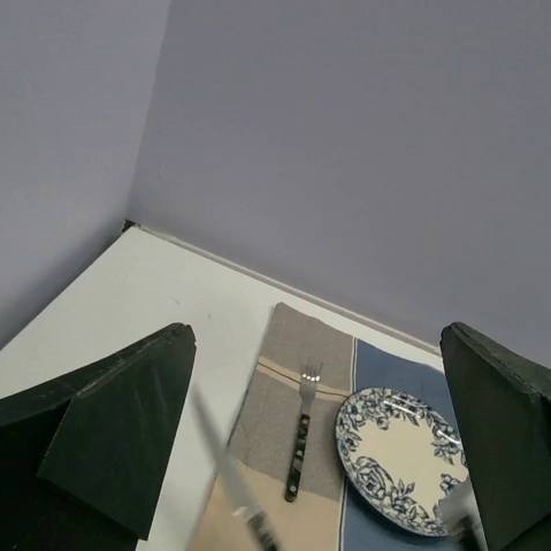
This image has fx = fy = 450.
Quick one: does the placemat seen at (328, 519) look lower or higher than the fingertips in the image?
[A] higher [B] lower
[B] lower
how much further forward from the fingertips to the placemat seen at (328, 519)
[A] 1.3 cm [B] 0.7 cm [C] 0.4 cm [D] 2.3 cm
[D] 2.3 cm
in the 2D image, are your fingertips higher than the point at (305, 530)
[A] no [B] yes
[B] yes
